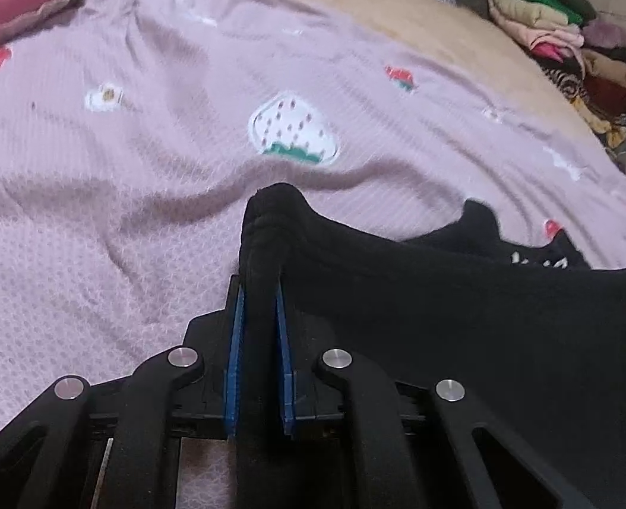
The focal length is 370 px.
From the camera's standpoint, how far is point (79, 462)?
0.163ft

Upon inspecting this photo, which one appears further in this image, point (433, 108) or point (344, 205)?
point (433, 108)

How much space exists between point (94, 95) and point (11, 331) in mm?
188

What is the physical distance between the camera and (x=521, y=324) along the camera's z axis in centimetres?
21.5

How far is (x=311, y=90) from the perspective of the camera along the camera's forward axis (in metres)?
0.267

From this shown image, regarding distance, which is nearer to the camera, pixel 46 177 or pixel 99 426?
pixel 99 426

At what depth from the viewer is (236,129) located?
0.213 m

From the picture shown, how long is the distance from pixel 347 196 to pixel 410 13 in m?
0.840

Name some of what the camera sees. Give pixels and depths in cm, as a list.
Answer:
- black garment (466, 326): 19.7 cm
- lilac sheet (80, 178): 13.9 cm

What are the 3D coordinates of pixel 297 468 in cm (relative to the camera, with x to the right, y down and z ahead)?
(-0.3, 8.1, 12.1)

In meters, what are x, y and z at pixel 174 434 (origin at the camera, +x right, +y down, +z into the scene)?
(-0.026, 0.037, 0.063)

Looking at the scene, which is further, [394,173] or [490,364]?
[394,173]

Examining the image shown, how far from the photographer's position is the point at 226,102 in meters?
0.224

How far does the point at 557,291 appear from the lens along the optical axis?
24.5cm

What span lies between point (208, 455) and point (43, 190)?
0.451 ft

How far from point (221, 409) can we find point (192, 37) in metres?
0.290

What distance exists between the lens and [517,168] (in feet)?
1.175

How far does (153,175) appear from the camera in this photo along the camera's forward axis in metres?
0.161
